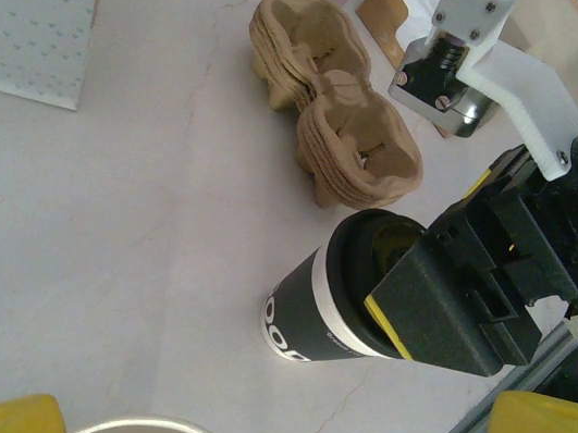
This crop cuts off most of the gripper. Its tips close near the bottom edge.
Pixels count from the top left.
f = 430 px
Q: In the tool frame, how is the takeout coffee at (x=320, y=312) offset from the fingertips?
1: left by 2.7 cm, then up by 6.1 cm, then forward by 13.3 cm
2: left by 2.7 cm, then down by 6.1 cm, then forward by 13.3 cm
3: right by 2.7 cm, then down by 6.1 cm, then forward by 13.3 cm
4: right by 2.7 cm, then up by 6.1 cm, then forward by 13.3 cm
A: 3
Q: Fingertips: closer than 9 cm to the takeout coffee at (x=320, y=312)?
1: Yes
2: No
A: 2
